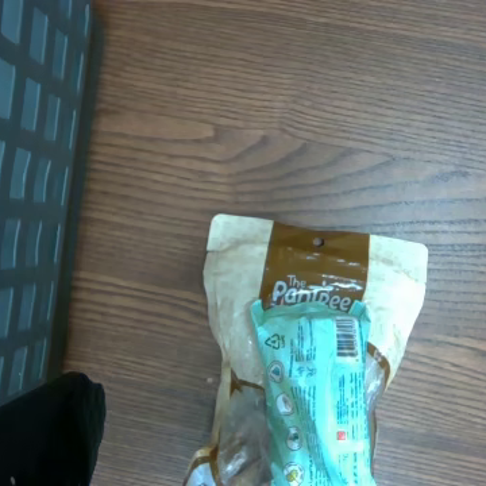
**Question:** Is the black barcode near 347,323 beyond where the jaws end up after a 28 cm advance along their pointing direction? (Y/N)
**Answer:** N

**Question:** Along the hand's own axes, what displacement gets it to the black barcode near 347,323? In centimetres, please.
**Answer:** right: 2.5, down: 9.4 and forward: 15.5

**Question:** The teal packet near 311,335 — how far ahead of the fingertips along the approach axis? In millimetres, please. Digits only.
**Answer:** 144

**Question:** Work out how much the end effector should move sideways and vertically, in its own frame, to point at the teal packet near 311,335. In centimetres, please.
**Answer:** right: 0.3 and down: 9.5

